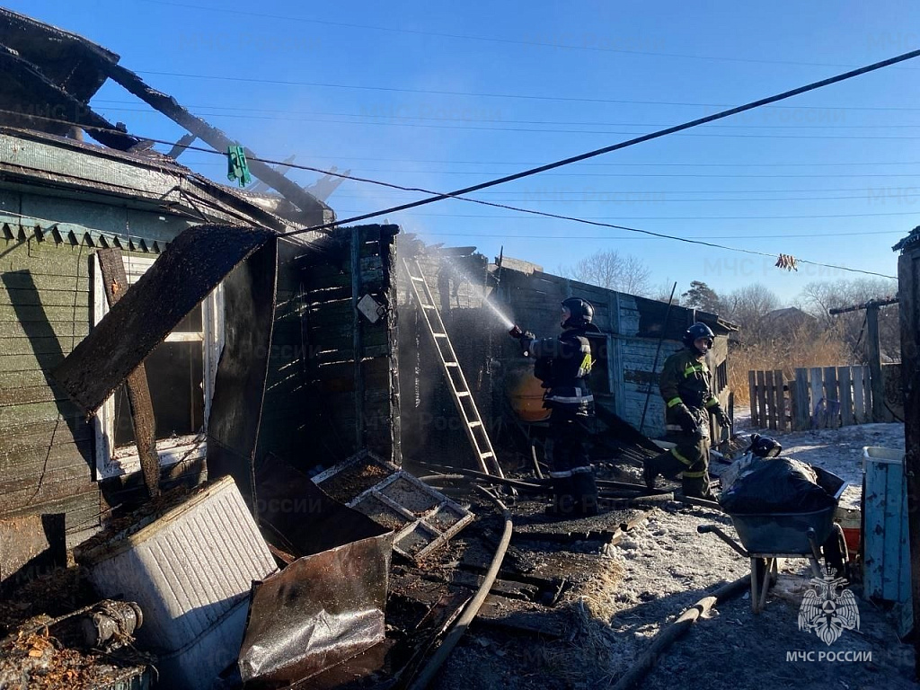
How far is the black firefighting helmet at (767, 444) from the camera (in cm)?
445.3
